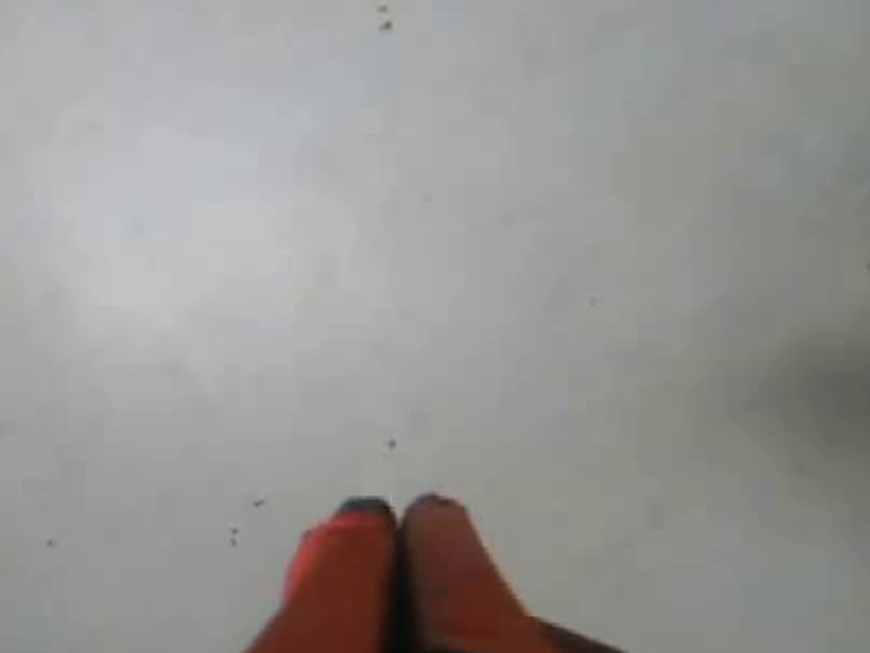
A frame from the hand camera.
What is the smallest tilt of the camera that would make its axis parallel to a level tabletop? 61 deg
